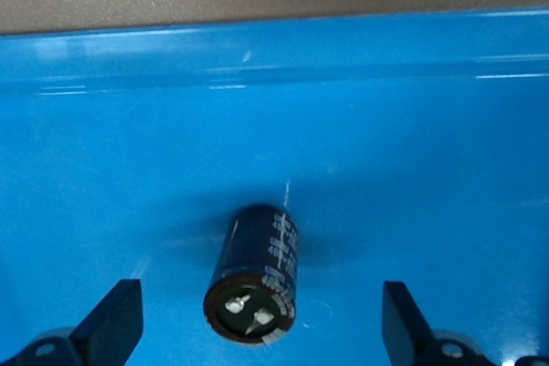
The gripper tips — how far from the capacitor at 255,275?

The gap is 4.7 cm.

